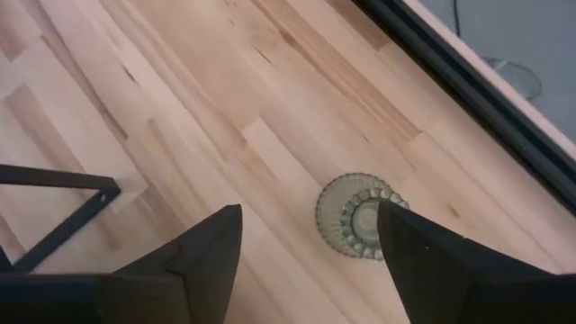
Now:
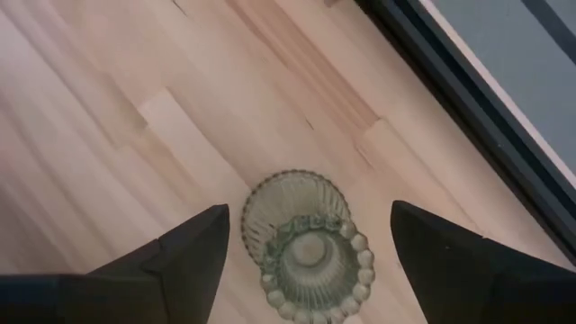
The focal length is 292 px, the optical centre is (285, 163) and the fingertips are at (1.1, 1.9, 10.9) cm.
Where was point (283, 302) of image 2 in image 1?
[364, 249]
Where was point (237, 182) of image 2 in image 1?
[311, 182]
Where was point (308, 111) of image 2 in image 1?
[363, 129]
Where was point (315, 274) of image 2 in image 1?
[375, 235]
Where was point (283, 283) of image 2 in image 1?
[360, 240]
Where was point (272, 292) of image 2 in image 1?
[356, 245]
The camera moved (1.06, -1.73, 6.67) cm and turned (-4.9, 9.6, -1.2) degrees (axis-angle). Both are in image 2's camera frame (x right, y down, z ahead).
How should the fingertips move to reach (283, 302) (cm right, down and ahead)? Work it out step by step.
Same point in image 1: (364, 249)
Lens distortion: small
Corrected for the turn = (364, 249) rotated by (4.9, -9.6, 1.2) degrees = (311, 221)
Parallax in y = 221 - 302 = -81 px
Pixels from centre = 221 - 163 = 58 px
Depth = (focal length * move down - pixels from centre * move ahead) / parallax = (292 * (-1.73) - 58 * 6.67) / (-81) = (-505.16 - 386.86) / (-81) = -892.02 / (-81) = 11.0 cm
Right of the camera = (x - centre x) * depth / focal length = (283 - 285) * 11.0 / 292 = -0.1 cm
Down from the camera = (y - centre y) * depth / focal length = (302 - 163) * 11.0 / 292 = 5.2 cm
Offset = (right, down, depth) - fingertips = (-0.1, 5.2, 11.0) - (1.1, 1.9, 10.9) = (-1.2, 3.3, 0.1) cm
Is that point where the fingertips would close? no
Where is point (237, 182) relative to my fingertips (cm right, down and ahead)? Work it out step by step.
Same point in image 1: (311, 182)
Lens distortion: small
Corrected for the turn = (311, 182) rotated by (4.9, -9.6, 1.2) degrees = (262, 157)
Parallax in x = 262 - 237 = 25 px
Pixels from centre = 262 - 285 = -23 px
Depth = (focal length * move right - pixels from centre * move ahead) / parallax = (292 * 1.06 - (-23) * 6.67) / 25 = (309.52 - (-153.41)) / 25 = 462.93 / 25 = 18.5 cm
Right of the camera = (x - centre x) * depth / focal length = (237 - 285) * 18.5 / 292 = -3.0 cm
Down from the camera = (y - centre y) * depth / focal length = (182 - 163) * 18.5 / 292 = 1.2 cm
Offset = (right, down, depth) - fingertips = (-3.0, 1.2, 18.5) - (1.1, 1.9, 10.9) = (-4.1, -0.7, 7.6) cm
Is that point where the fingertips would close? no
